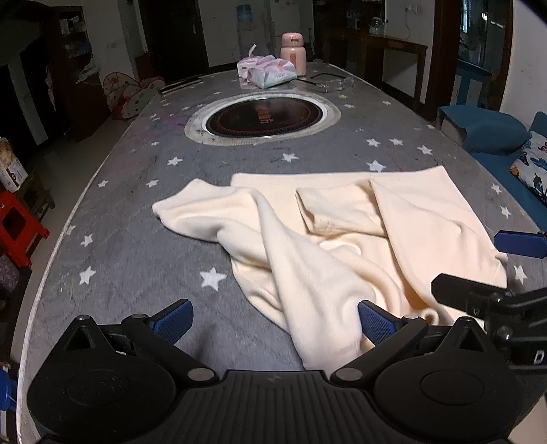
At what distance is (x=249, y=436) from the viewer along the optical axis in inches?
1.56

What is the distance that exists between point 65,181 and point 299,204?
8.843 ft

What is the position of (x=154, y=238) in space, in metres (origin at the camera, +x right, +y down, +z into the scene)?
(-0.132, -0.002, 0.256)

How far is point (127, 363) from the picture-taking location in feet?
0.189

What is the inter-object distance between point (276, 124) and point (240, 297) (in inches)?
13.75

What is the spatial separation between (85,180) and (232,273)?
232.9 cm

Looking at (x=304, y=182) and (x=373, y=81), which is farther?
(x=373, y=81)

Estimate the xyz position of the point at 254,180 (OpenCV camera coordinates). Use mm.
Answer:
(-25, -70, 293)

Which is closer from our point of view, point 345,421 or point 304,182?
point 345,421

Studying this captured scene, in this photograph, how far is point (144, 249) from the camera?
0.247 m

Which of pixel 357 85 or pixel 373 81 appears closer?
pixel 357 85

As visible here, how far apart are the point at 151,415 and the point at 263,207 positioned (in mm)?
186

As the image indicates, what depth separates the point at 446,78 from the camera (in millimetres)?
1629

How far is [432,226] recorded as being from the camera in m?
0.204

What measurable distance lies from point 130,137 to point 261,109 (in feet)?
1.015

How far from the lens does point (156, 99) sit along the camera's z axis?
70.2 cm

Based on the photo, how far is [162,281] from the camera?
21.9 cm

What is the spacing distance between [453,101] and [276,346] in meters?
3.127

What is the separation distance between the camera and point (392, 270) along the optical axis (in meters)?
0.196

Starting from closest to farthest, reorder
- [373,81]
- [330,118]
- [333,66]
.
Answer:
[330,118] < [333,66] < [373,81]

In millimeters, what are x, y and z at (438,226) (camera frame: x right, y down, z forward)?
(153, -13, 202)

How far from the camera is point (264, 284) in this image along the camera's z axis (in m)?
0.189

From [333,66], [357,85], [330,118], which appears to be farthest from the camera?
[333,66]
